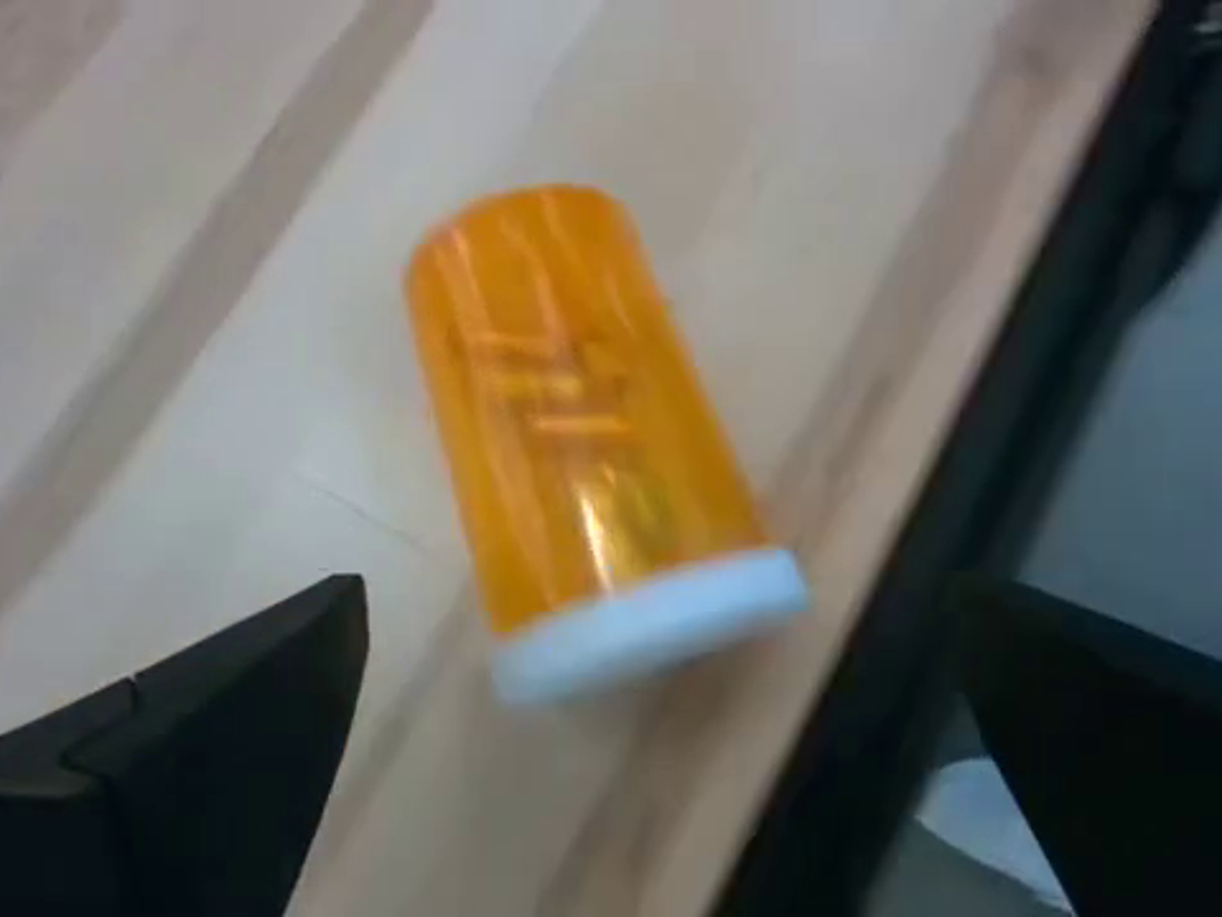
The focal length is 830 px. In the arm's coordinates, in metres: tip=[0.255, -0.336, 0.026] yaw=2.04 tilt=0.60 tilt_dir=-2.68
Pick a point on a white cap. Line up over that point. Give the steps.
White cap: at (650, 625)
Going straight down, the gripper lands at: (657, 610)
Error right in the picture ≈ -0.001 m
Error up in the picture ≈ -0.003 m
Picture right, in the arm's axes = (cos(yaw), sin(yaw)) = (cos(2.04), sin(2.04)) = (-0.452, 0.892)
Picture up, in the arm's axes = (-sin(yaw), cos(yaw)) = (-0.892, -0.452)
Move = error right · picture right + error up · picture up = -0.001 · (-0.452, 0.892) + (-0.003) · (-0.892, -0.452) = (0.003, 0.000) m
Target = tip + move = (0.255, -0.336) + (0.003, 0.000) = (0.258, -0.336) m
Length of the move = √(0.003² + 0.000²) = 0.003 m
Lined up before moving (within 0.02 m)? 0.003 < 0.02, so yes
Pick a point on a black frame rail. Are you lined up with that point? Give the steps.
Black frame rail: at (955, 513)
Going straight down, the gripper lands at: (657, 610)
Error right in the picture ≈ 0.056 m
Error up in the picture ≈ 0.018 m
Picture right, in the arm's axes = (cos(yaw), sin(yaw)) = (cos(2.04), sin(2.04)) = (-0.452, 0.892)
Picture up, in the arm's axes = (-sin(yaw), cos(yaw)) = (-0.892, -0.452)
Move = error right · picture right + error up · picture up = 0.056 · (-0.452, 0.892) + 0.018 · (-0.892, -0.452) = (-0.041, 0.042) m
Target = tip + move = (0.255, -0.336) + (-0.041, 0.042) = (0.214, -0.294) m
Length of the move = √((-0.041)² + 0.042²) = 0.059 m
Lined up (within 0.02 m)? 0.059 ≥ 0.02, so no
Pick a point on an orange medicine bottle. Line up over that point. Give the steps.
Orange medicine bottle: at (586, 434)
Going straight down, the gripper lands at: (657, 610)
Error right in the picture ≈ -0.009 m
Error up in the picture ≈ 0.022 m
Picture right, in the arm's axes = (cos(yaw), sin(yaw)) = (cos(2.04), sin(2.04)) = (-0.452, 0.892)
Picture up, in the arm's axes = (-sin(yaw), cos(yaw)) = (-0.892, -0.452)
Move = error right · picture right + error up · picture up = -0.009 · (-0.452, 0.892) + 0.022 · (-0.892, -0.452) = (-0.016, -0.018) m
Target = tip + move = (0.255, -0.336) + (-0.016, -0.018) = (0.239, -0.354) m
Length of the move = √((-0.016)² + (-0.018)²) = 0.024 m
Lined up before moving (within 0.02 m)? 0.024 ≥ 0.02, so no
